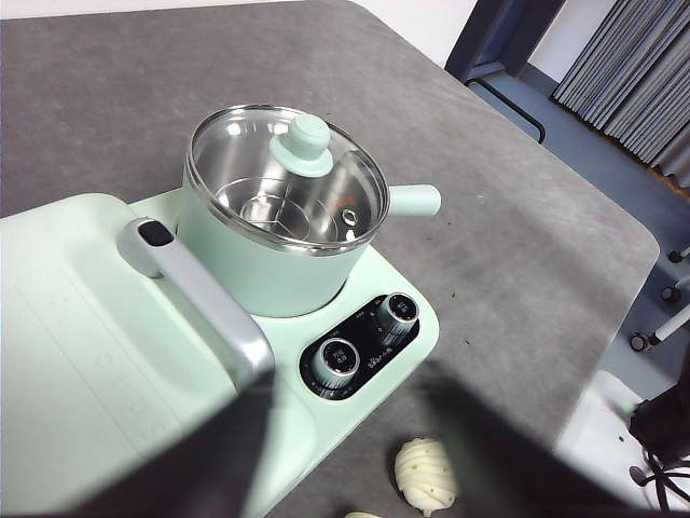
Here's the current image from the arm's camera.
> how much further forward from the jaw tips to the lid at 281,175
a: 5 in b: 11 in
b
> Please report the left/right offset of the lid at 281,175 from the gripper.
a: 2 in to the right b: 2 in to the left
b
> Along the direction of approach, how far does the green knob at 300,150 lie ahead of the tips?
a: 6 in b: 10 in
b
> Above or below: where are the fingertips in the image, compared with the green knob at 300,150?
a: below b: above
a
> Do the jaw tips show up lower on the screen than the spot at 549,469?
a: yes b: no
b
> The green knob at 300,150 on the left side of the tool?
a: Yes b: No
a
